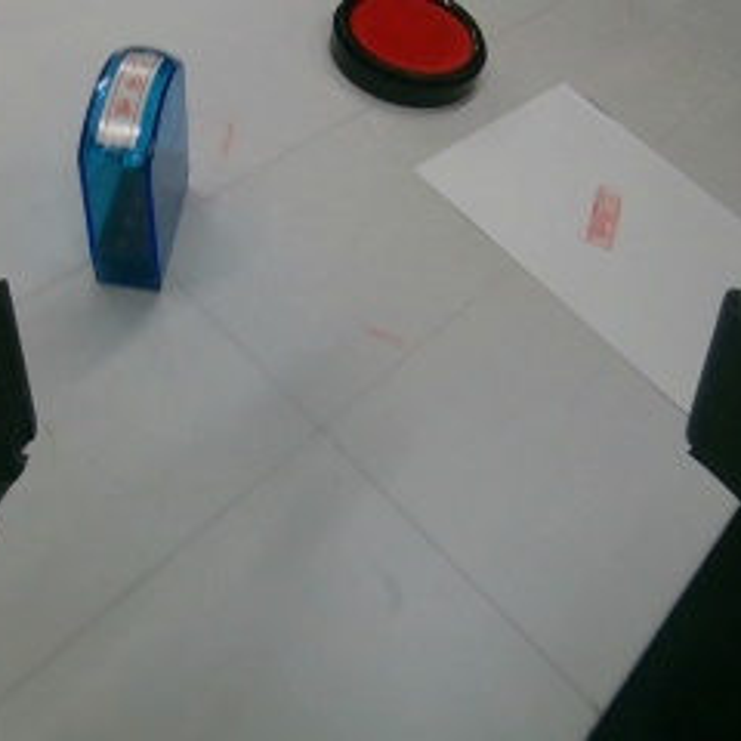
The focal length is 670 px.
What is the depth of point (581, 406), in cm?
22.4
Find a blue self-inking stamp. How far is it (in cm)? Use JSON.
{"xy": [131, 171], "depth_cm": 17.5}
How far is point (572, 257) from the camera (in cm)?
25.6
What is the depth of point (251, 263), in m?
0.229
